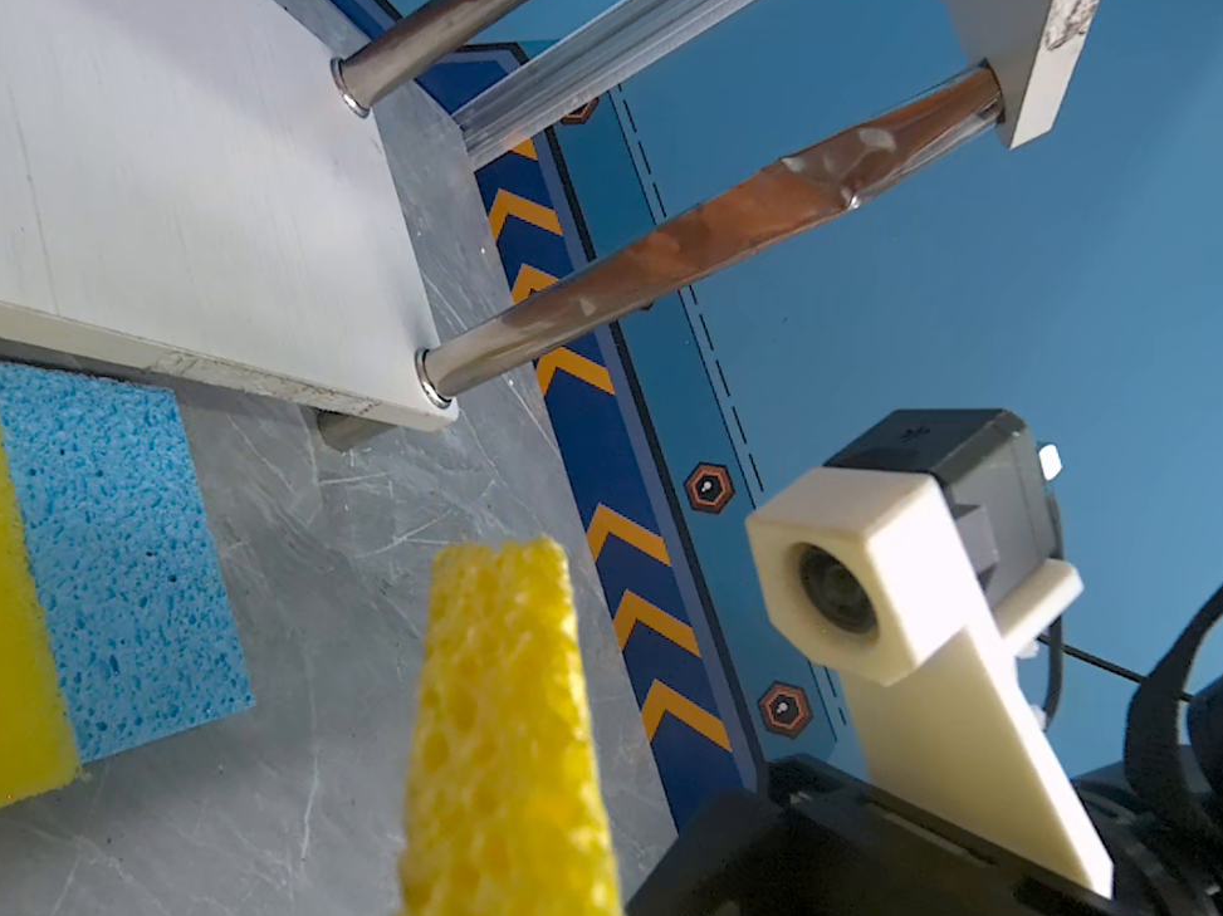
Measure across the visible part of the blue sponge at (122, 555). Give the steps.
Actual span ≈ 11.9 cm
Opposite edges: (76, 374), (168, 733)
Apparent span = √((168 − 76)² + (733 − 374)²) = 371 px
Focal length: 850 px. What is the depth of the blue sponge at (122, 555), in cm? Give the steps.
Distance = focal length × actual span / apparent span = 850 × 11.9 / 371 = 27.3 cm
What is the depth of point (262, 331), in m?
0.31
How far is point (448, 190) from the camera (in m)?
0.73
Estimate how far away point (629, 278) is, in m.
0.38
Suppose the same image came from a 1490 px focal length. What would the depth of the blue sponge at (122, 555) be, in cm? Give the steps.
Distance = focal length × actual span / apparent span = 1490 × 11.9 / 371 = 47.8 cm
